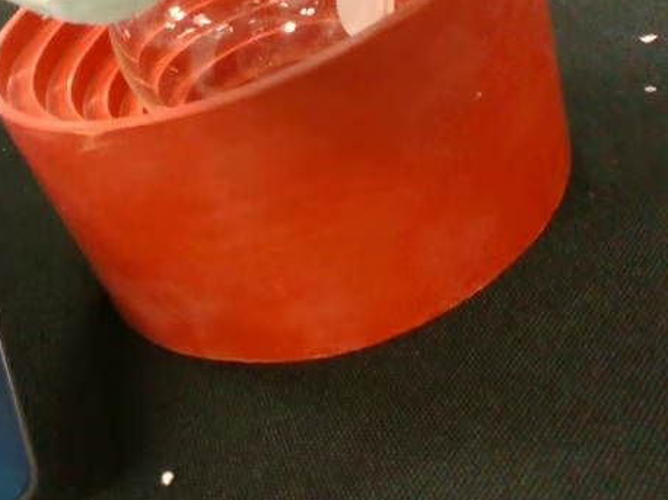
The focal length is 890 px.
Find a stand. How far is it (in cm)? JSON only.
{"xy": [320, 194], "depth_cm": 12.3}
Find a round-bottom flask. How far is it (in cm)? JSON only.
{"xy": [244, 21], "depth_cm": 13.9}
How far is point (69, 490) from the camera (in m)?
0.139
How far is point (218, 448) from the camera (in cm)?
13.5
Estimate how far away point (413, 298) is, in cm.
13.6
